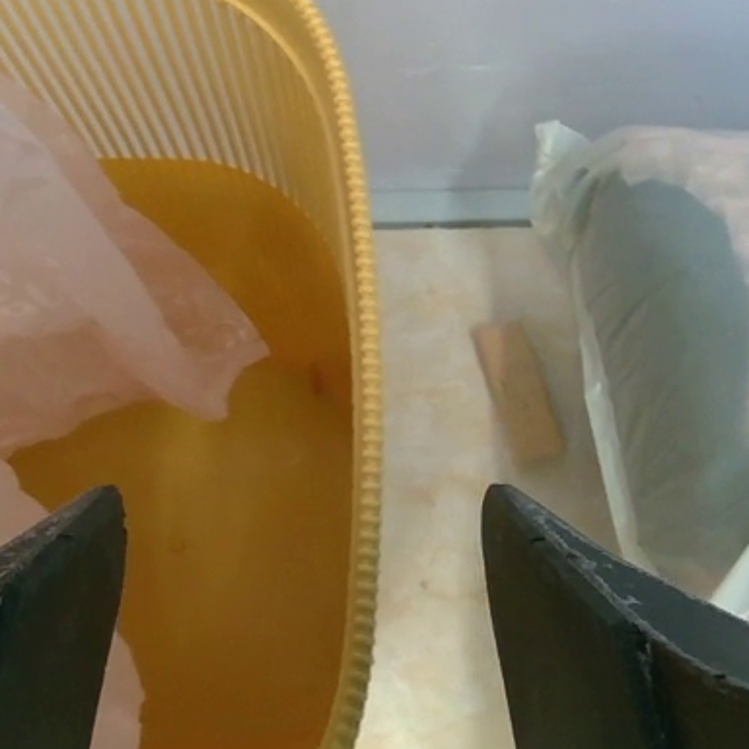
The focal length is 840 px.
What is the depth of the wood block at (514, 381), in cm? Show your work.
Physical size ≈ 8.2 cm
Edges: (497, 320), (540, 466)
Size in pixels = √((540 − 497)² + (466 − 320)²) = 152 px
Distance from the camera = focal length × physical size / size in pixels = 840 × 8.2 / 152 = 45.3 cm
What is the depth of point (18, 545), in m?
0.110
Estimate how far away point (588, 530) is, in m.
0.435
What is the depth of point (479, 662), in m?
0.420
